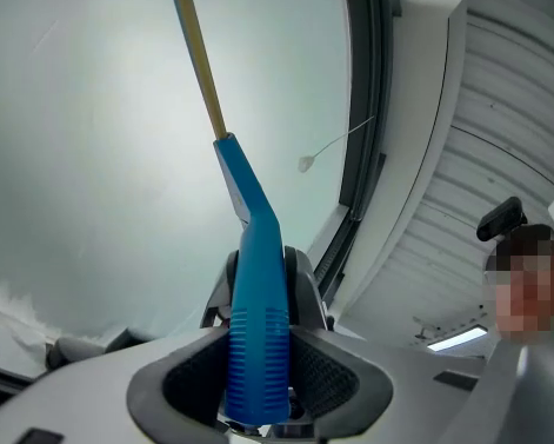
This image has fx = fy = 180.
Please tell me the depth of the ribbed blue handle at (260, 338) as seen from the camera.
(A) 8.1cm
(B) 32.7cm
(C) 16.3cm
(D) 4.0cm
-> A
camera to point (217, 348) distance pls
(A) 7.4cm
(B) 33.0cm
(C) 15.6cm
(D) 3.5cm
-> A
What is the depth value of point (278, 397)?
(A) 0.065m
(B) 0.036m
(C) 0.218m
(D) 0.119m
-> A
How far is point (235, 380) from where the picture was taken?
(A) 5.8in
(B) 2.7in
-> B
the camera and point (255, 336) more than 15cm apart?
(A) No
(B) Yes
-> A
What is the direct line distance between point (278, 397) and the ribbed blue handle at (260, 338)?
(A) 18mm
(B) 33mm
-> B
